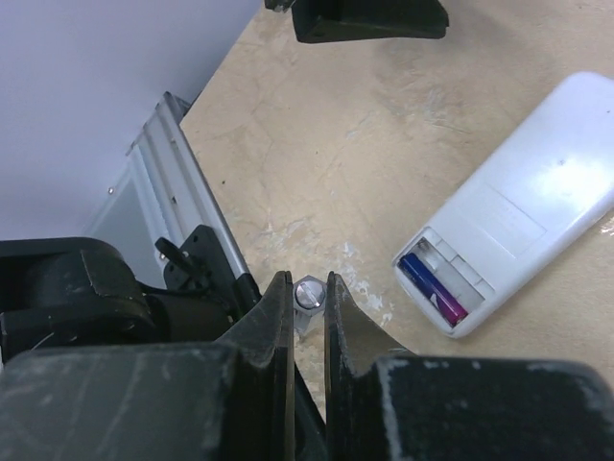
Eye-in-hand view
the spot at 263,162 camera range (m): 0.31
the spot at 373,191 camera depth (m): 0.24
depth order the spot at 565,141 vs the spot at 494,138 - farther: spot at 494,138
